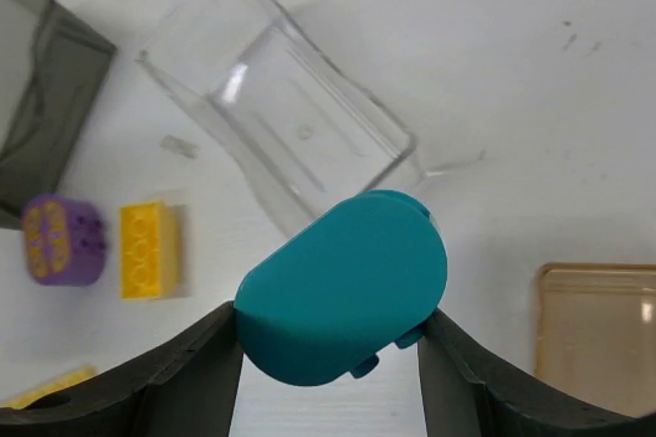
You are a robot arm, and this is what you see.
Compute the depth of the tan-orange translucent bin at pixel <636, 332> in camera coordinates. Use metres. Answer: 0.254 metres
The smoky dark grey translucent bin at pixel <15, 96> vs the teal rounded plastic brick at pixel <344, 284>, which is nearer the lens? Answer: the teal rounded plastic brick
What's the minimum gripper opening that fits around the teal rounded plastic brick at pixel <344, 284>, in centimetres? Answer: 3.8 centimetres
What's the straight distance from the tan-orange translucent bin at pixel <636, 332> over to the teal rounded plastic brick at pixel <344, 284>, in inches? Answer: 7.9 inches
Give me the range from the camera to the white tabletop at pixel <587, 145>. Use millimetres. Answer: 271 millimetres
